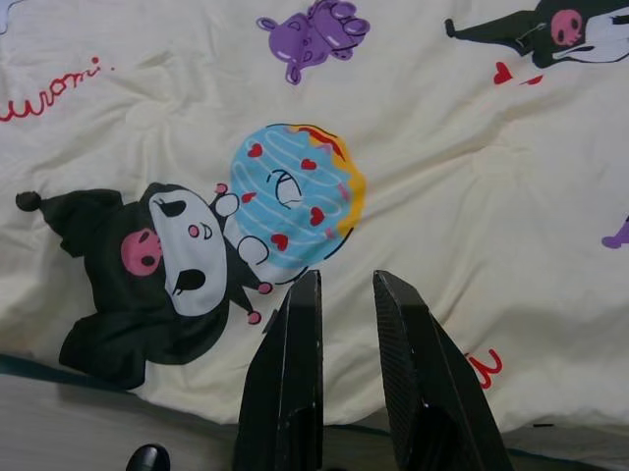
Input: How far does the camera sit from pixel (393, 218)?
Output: It's about 330 mm away.
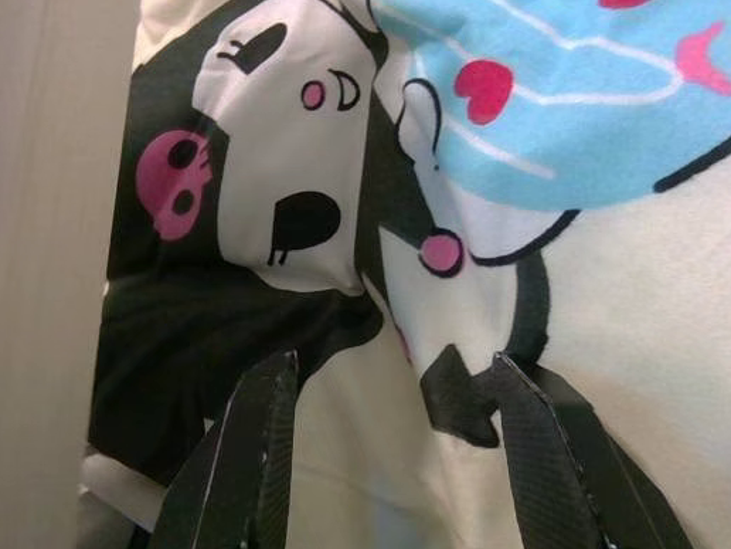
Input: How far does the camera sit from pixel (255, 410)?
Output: It's about 85 mm away.
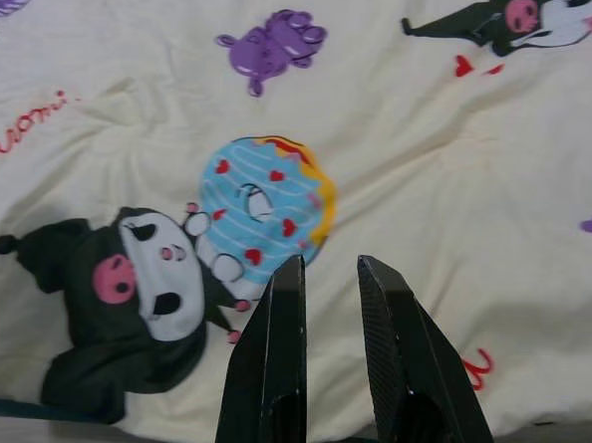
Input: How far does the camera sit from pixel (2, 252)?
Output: It's about 349 mm away.
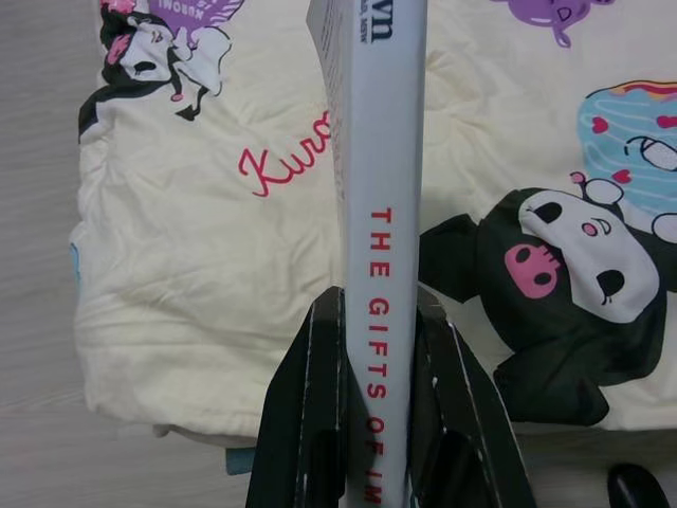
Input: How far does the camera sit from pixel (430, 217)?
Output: It's about 327 mm away.
